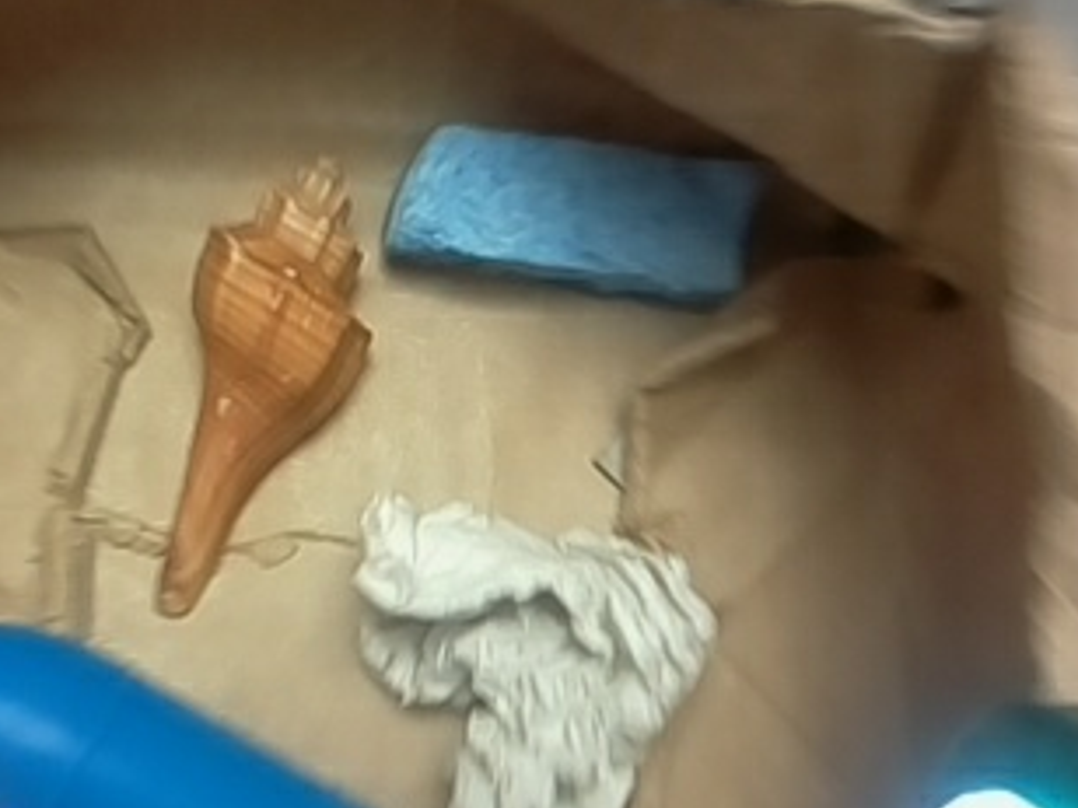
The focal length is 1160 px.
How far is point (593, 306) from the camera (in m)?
0.233
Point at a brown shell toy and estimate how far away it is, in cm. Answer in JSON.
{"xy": [281, 341], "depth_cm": 21.3}
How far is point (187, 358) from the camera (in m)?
0.227
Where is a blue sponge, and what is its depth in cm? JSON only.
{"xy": [568, 211], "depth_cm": 22.7}
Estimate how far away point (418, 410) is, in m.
0.227
